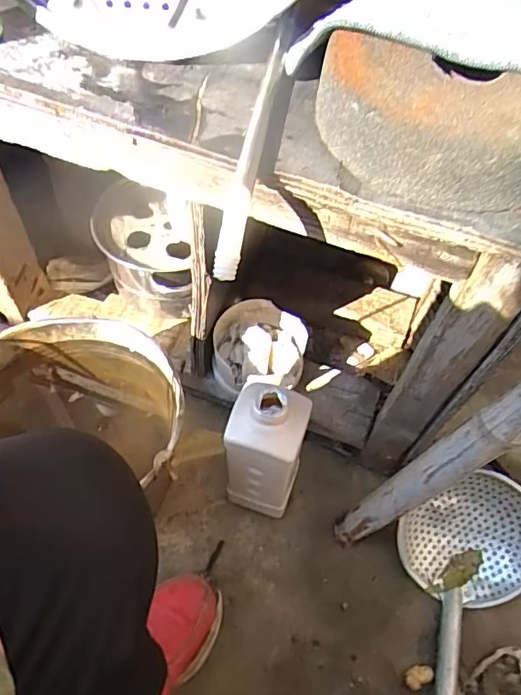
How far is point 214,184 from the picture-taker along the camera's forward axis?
1.494ft

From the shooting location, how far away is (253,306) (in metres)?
0.731

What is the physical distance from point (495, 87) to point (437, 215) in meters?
0.110

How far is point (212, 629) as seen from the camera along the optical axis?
0.617 m

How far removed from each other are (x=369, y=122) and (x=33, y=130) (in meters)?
0.297

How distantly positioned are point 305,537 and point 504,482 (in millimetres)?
257

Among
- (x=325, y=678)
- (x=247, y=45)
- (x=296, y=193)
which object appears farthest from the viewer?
(x=325, y=678)

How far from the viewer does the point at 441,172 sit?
37.0cm

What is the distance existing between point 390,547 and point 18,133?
2.038 ft

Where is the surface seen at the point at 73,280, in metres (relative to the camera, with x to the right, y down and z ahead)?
(-0.303, -0.109, 0.871)

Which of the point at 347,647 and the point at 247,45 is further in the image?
the point at 347,647

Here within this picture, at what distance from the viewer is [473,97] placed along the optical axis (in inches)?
15.51

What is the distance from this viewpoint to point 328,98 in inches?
16.04

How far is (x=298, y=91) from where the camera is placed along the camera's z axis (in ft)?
1.563

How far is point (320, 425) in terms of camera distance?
2.420 ft

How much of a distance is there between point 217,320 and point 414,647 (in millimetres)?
456

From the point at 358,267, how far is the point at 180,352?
12.67 inches

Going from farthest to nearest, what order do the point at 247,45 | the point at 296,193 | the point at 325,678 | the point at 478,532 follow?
the point at 478,532 → the point at 325,678 → the point at 247,45 → the point at 296,193

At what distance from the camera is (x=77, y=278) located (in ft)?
2.899

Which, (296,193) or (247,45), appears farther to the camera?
(247,45)

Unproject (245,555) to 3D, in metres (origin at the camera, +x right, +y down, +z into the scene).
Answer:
(-0.019, 0.261, 0.679)

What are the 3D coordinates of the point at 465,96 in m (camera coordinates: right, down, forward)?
(0.149, -0.183, 0.392)
